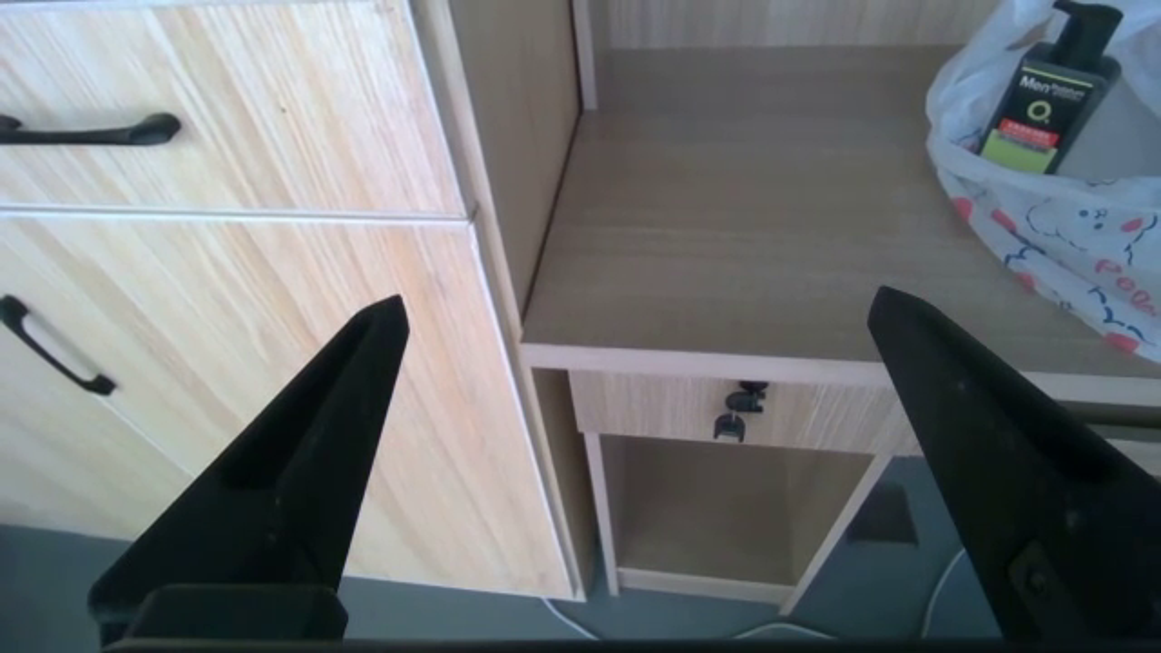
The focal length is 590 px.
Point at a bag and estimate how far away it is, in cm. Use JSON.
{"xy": [1071, 229], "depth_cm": 37.9}
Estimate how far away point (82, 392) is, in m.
0.538
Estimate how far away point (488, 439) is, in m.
0.540
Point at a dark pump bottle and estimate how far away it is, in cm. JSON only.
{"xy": [1065, 75], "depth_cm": 41.9}
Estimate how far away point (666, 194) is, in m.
0.519
